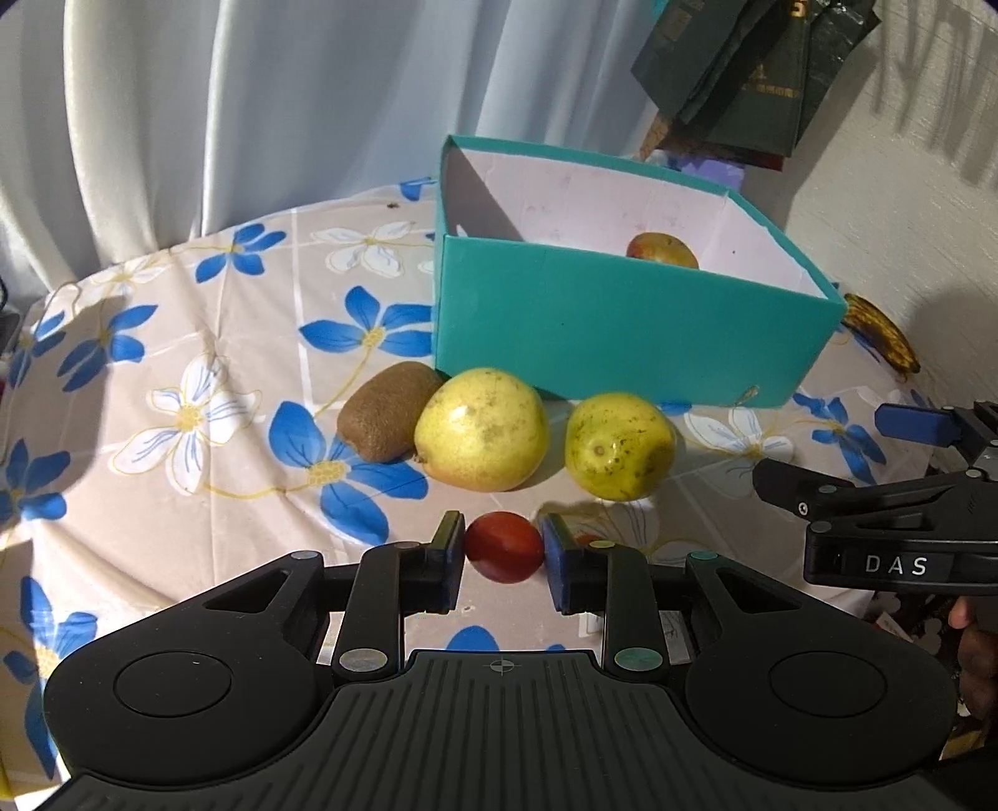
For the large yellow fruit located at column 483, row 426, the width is 0.063 m.
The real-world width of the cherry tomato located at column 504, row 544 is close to 0.023 m.
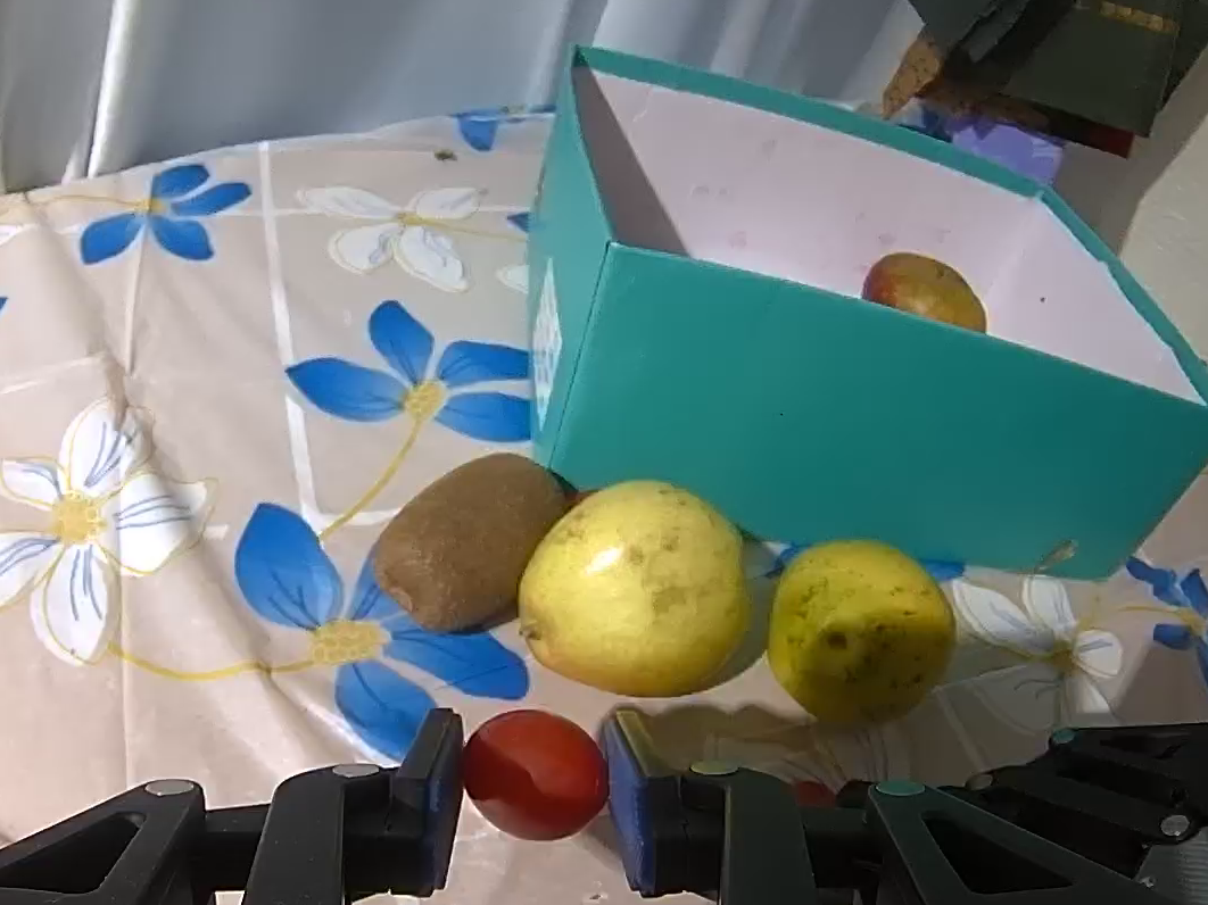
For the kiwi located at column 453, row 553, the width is 0.039 m.
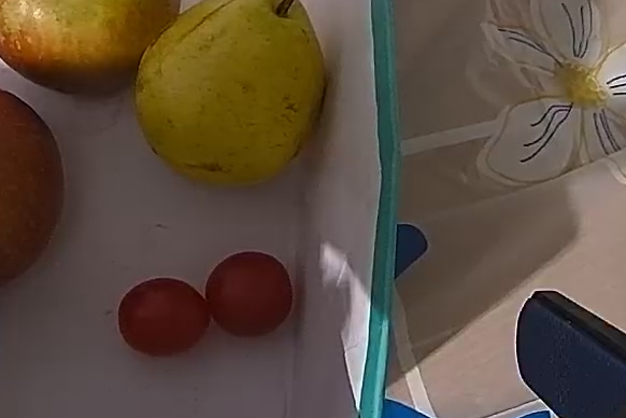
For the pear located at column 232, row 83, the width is 0.058 m.
